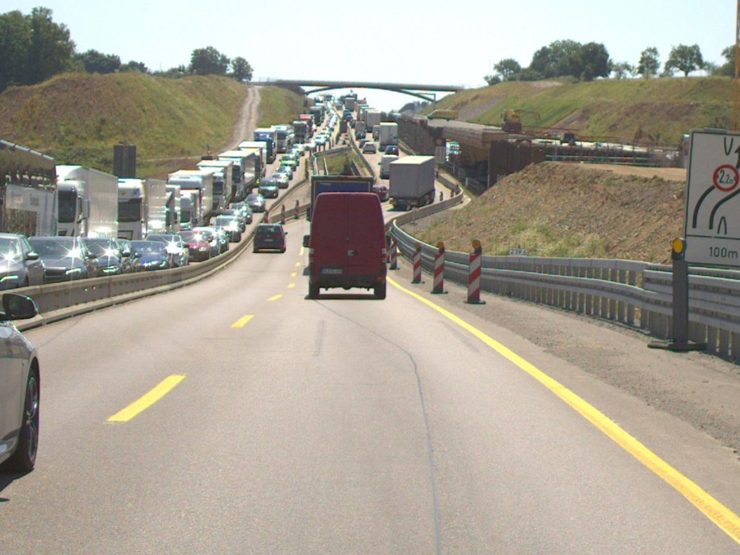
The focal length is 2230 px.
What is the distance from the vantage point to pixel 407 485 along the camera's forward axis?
12.7 meters

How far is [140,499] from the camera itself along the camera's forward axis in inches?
475

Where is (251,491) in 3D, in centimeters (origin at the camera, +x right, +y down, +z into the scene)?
(-66, 119, 1255)

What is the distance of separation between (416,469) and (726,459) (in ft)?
7.75

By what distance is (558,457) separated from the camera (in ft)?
47.8

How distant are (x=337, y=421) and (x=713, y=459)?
10.8 ft

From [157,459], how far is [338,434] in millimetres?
2146

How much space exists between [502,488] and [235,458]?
2235mm

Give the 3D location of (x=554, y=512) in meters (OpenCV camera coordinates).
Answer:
(0.97, 1.23, 11.73)

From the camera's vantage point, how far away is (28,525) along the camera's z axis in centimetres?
1106

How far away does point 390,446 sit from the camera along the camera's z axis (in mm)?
15214

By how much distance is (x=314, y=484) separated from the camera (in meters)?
12.7

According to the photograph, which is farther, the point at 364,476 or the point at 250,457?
the point at 250,457

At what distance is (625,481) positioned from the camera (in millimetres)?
13305

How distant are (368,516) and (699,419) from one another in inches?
263

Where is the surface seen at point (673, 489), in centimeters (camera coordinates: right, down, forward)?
(176, 122, 1295)

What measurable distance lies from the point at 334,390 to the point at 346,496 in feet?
25.8

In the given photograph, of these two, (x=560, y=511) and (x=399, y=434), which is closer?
(x=560, y=511)

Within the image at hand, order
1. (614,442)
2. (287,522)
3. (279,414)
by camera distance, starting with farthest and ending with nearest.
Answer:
1. (279,414)
2. (614,442)
3. (287,522)

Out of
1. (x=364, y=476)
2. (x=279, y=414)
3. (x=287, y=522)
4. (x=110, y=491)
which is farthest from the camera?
(x=279, y=414)

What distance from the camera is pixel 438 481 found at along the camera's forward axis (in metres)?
13.1

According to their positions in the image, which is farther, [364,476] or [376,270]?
[376,270]

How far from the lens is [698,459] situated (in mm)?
14749
